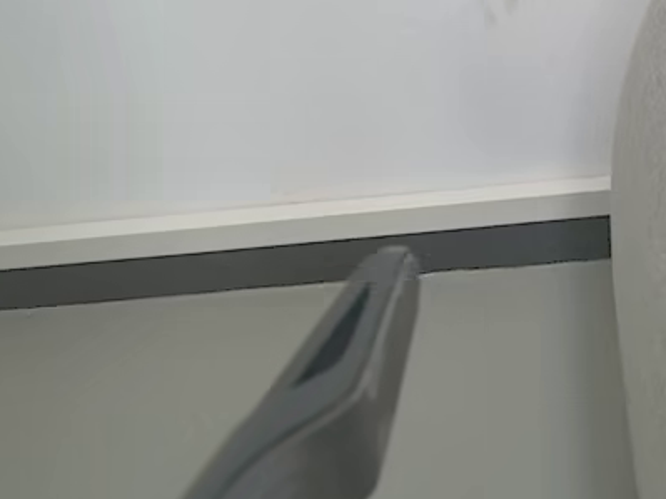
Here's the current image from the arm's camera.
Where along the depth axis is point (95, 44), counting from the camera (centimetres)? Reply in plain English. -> Depth: 51.5 cm.
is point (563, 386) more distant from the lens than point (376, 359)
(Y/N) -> Y
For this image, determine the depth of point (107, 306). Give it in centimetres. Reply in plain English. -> 65.0 cm.
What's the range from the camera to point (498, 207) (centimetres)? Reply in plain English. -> Estimated at 53.7 cm.
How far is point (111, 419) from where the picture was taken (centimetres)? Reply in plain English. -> The depth is 56.8 cm.
